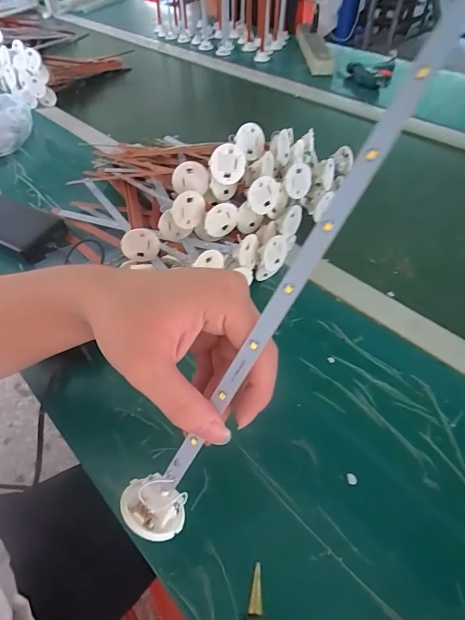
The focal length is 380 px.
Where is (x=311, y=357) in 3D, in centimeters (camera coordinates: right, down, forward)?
(7.7, 4.6, 37.3)

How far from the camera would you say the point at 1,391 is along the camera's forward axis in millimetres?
1191

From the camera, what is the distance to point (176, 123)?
104.4 cm

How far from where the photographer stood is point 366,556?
27.0cm

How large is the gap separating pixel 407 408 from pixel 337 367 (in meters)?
0.07

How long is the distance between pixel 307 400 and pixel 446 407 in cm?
12.1

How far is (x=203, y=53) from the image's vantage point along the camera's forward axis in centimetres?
102.7

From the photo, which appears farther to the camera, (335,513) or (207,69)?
(207,69)

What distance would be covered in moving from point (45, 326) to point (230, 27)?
1.31 metres

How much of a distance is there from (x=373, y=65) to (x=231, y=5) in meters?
0.58

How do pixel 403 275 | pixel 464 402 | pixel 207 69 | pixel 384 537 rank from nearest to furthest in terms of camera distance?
pixel 384 537, pixel 464 402, pixel 403 275, pixel 207 69

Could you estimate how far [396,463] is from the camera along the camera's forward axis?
309 mm

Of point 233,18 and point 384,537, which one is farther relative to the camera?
point 233,18

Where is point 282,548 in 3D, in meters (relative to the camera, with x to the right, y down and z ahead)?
(0.035, 0.170, 0.273)

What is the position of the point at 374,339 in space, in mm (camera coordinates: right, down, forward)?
(144, 30, 387)

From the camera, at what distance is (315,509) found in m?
0.29

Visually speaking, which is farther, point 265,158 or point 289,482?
point 265,158

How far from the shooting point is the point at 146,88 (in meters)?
1.00

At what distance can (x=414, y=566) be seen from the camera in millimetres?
266

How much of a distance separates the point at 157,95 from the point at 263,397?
1.05m

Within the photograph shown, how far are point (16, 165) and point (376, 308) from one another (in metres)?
0.65

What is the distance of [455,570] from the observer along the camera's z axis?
26.5 centimetres

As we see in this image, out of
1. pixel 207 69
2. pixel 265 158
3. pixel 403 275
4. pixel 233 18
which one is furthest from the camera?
pixel 233 18
